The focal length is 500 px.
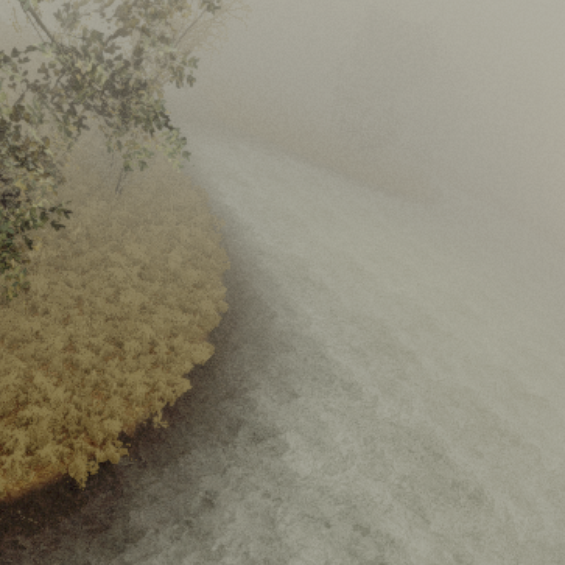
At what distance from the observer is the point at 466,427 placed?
18468mm

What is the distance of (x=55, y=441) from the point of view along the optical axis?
30.2 ft

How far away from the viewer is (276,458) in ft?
41.0

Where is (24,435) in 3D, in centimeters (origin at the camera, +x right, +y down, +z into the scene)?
(-505, 296, 900)

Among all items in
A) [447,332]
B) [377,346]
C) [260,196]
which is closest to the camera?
[377,346]

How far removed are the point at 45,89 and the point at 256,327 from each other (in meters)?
9.45

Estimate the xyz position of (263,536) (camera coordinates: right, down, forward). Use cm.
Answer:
(-41, 558, 1027)

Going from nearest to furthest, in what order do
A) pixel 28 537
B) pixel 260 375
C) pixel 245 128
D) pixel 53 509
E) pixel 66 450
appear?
pixel 28 537
pixel 53 509
pixel 66 450
pixel 260 375
pixel 245 128

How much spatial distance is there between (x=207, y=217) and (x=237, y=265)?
10.2ft

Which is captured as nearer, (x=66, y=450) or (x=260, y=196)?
(x=66, y=450)

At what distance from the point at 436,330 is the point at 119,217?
1600cm

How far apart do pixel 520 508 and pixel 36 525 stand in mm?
14427

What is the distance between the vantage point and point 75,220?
17.8 meters

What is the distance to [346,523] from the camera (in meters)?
11.7

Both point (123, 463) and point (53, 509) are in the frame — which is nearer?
point (53, 509)

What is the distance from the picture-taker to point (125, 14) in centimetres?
1279

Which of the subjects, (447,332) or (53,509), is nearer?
(53,509)

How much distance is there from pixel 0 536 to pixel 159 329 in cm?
717

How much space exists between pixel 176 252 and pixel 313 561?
484 inches

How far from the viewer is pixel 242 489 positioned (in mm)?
11094

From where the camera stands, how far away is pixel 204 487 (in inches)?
418
